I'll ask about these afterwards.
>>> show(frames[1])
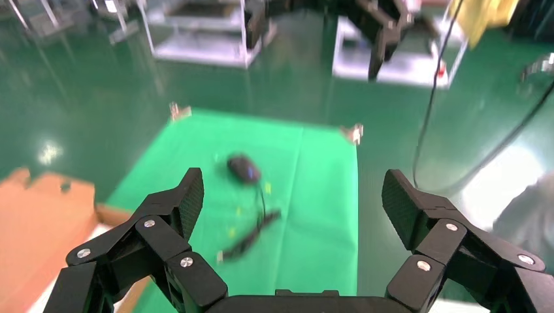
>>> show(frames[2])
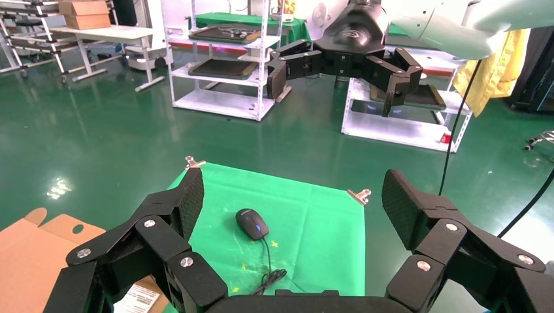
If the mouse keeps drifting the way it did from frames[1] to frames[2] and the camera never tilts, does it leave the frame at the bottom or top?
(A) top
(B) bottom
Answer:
(B)
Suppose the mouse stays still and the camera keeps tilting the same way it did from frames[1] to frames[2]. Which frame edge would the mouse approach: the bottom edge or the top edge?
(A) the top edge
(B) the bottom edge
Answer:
(B)
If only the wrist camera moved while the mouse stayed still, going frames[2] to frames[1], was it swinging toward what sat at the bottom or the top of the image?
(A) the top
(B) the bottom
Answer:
(B)
